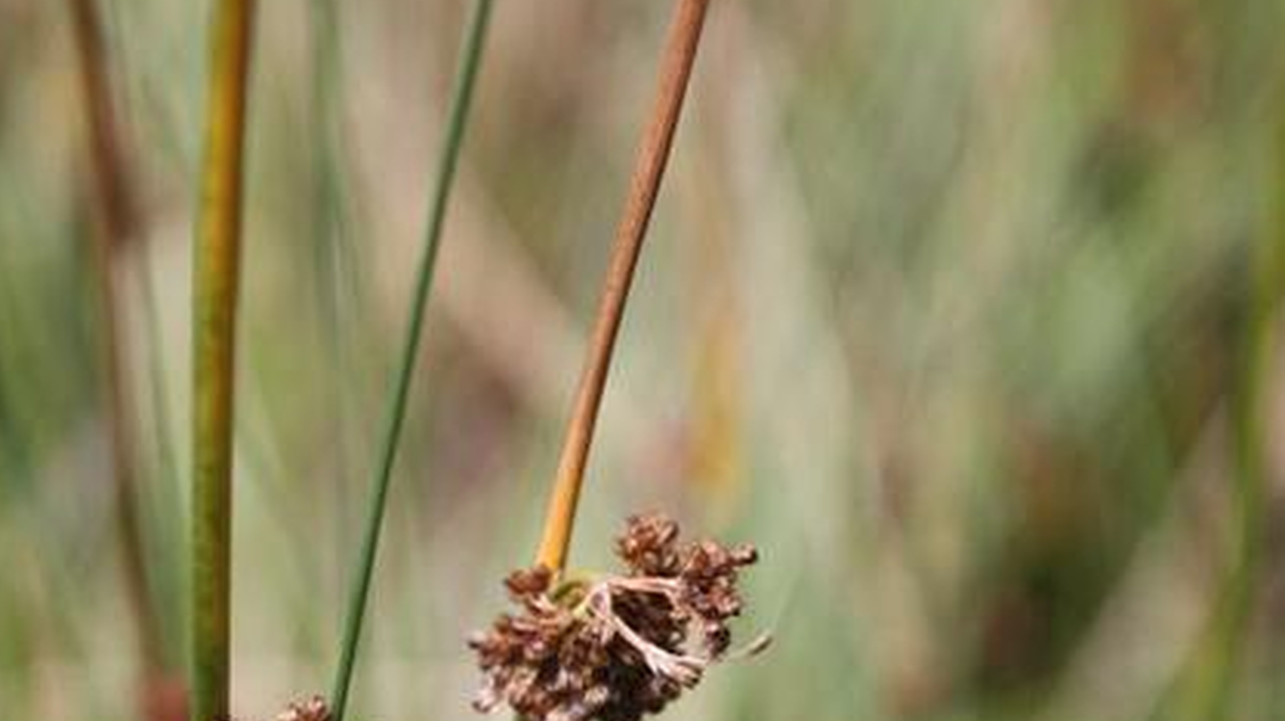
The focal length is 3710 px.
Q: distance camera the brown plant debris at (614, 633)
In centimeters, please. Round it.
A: 23 centimeters.
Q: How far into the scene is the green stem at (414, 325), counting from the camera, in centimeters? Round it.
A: 25 centimeters.
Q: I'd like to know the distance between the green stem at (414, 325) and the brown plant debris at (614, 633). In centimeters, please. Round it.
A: 3 centimeters.
